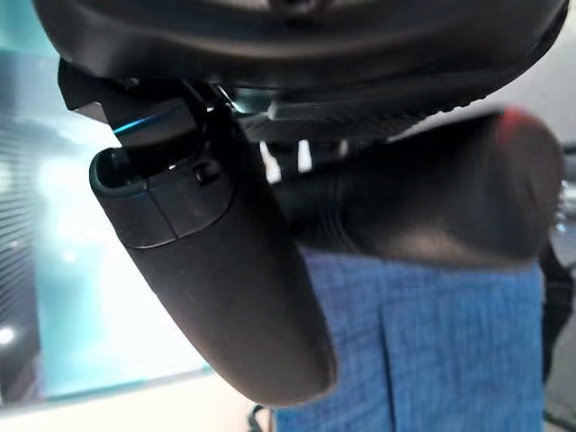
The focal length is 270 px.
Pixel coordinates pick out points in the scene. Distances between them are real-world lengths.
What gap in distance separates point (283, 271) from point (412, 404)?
24.8cm

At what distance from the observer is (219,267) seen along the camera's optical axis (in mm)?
62

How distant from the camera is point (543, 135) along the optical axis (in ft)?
0.160

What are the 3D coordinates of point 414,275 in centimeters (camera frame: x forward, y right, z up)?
(27.1, 12.7, -5.1)

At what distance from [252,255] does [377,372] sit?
0.724 ft

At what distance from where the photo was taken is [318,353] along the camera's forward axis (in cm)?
8.1

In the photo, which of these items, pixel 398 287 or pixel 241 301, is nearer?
pixel 241 301

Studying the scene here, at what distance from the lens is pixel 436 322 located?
0.889 feet

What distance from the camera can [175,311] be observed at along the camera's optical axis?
0.222ft

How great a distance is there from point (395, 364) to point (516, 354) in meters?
0.192

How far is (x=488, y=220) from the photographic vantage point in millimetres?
45

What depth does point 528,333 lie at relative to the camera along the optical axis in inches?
13.09

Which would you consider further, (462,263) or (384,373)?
(384,373)

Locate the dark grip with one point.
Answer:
(432, 202)

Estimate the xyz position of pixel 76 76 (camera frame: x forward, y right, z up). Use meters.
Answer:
(0.051, -0.040, 0.028)

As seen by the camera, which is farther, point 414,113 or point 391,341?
point 391,341

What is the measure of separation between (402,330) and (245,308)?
23.1cm

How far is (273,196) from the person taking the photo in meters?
0.069
